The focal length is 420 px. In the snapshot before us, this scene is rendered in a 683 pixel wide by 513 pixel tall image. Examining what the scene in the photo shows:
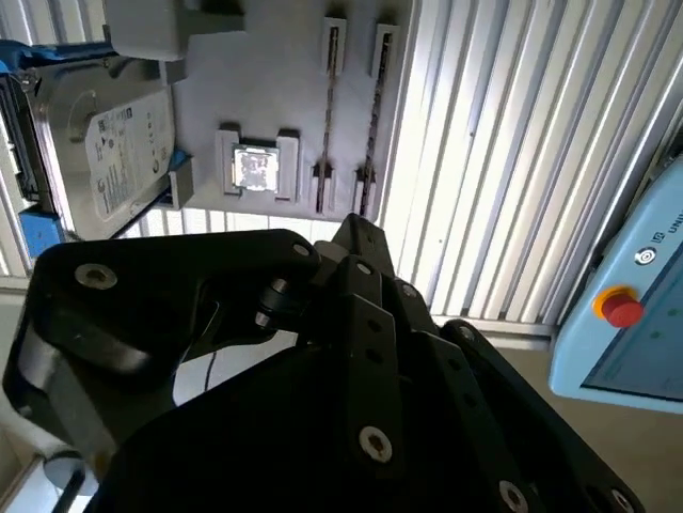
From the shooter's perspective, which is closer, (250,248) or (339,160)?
(250,248)

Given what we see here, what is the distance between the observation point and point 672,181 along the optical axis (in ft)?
1.051

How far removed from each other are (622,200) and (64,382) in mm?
423

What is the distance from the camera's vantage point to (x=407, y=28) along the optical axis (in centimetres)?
29.8

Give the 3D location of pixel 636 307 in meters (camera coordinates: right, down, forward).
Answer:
(0.251, 0.044, 0.354)

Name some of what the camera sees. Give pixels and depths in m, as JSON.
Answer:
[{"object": "ram", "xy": [368, 119], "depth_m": 0.328}, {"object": "grey rack", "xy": [273, 76], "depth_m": 0.313}]

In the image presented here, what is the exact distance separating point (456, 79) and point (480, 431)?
0.989 feet

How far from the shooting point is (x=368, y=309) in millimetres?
96

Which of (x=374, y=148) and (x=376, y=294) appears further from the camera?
(x=374, y=148)

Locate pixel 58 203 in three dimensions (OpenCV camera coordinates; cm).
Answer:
(-14.1, -2.6, 20.9)

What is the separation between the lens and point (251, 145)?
331 mm

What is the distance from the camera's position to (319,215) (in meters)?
0.369

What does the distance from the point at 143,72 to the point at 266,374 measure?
266 mm

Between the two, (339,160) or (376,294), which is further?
(339,160)

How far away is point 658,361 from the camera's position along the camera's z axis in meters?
0.419

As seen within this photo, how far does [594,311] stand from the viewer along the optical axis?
1.241 ft

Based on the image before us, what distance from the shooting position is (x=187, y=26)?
7.44 inches

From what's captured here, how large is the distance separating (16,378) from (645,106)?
1.357 feet
